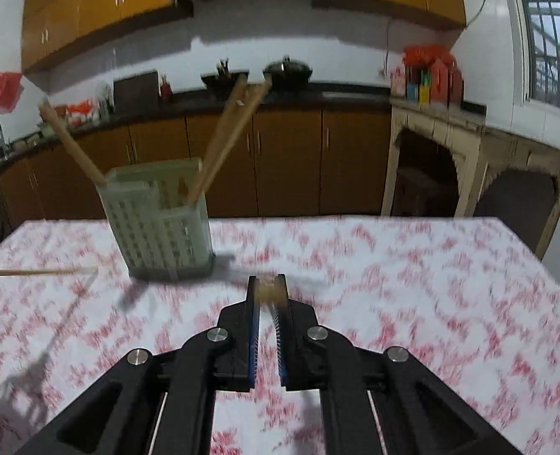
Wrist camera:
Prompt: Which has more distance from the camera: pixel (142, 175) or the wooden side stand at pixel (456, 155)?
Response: That's the wooden side stand at pixel (456, 155).

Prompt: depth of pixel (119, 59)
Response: Maybe 1.48 meters.

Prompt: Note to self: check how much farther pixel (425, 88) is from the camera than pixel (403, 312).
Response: 1.19 meters, approximately.

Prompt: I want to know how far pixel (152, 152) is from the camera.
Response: Roughly 1.37 meters from the viewpoint.

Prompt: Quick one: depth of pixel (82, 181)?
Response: 1.43 meters, roughly.

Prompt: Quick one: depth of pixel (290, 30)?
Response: Roughly 1.47 meters.

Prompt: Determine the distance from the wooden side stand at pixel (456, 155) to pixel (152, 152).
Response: I get 1.53 meters.

